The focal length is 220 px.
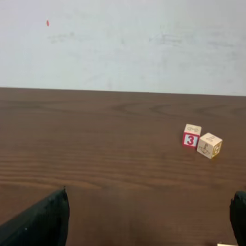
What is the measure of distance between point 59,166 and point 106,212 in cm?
12.1

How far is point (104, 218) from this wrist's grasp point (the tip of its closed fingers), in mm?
207

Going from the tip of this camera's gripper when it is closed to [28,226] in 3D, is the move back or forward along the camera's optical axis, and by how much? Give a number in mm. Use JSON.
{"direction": "back", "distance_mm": 25}

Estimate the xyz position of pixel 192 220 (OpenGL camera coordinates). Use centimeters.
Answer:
(8.8, -12.4, -27.2)

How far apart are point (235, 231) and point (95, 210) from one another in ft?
0.761

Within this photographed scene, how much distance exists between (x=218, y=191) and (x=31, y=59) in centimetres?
54.1

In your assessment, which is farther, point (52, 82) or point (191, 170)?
point (52, 82)

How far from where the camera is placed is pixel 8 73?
0.627 meters

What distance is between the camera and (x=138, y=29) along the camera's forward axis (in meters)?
0.539

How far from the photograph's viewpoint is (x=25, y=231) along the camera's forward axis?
6.8 centimetres

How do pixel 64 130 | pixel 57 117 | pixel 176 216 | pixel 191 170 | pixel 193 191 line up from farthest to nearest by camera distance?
pixel 57 117 > pixel 64 130 > pixel 191 170 > pixel 193 191 > pixel 176 216

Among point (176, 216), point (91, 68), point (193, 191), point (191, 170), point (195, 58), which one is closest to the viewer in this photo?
point (176, 216)

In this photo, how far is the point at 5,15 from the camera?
0.554 metres

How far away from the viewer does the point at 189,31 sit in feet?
1.734

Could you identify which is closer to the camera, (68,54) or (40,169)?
(40,169)

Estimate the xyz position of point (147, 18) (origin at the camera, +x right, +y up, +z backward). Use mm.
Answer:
(60, 249, -525)

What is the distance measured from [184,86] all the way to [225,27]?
6.96 inches

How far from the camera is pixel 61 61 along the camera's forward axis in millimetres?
595

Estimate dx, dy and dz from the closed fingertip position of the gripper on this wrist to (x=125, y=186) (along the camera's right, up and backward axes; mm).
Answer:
(-7, -59, -230)

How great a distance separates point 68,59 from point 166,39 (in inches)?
10.02

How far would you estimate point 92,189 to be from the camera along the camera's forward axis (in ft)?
1.057

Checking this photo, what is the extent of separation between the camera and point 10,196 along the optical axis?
0.317 meters

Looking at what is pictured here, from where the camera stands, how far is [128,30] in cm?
54.2

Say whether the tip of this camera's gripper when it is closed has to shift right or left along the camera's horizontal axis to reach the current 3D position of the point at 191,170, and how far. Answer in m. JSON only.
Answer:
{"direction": "right", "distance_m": 0.099}

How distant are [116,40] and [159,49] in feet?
0.361

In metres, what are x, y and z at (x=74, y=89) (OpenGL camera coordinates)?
(-0.132, 0.093, -0.632)
